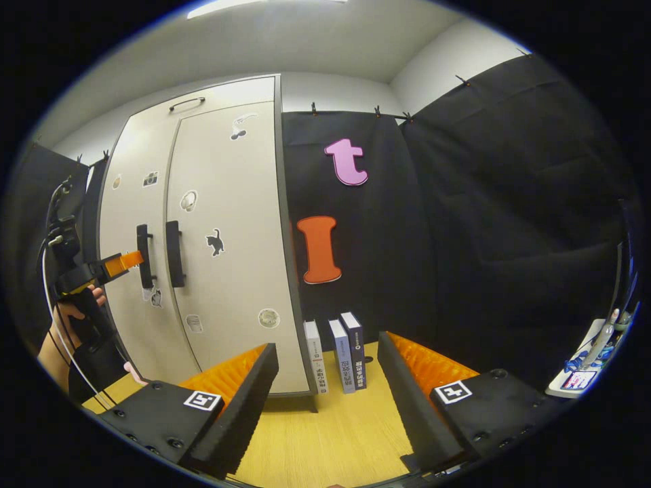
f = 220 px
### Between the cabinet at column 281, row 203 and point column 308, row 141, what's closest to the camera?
The nearer one is the cabinet at column 281, row 203.

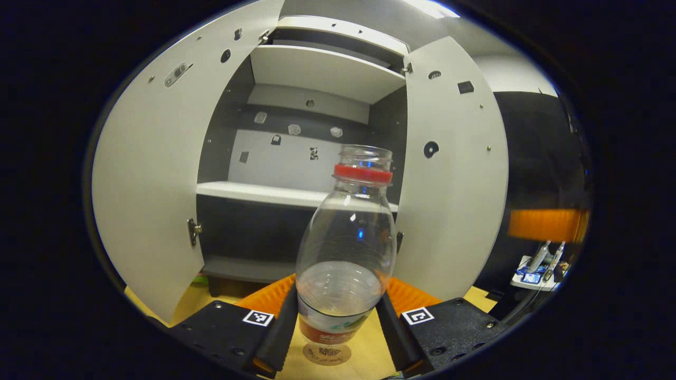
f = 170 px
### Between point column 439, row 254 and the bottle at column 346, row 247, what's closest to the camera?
The nearer one is the bottle at column 346, row 247.

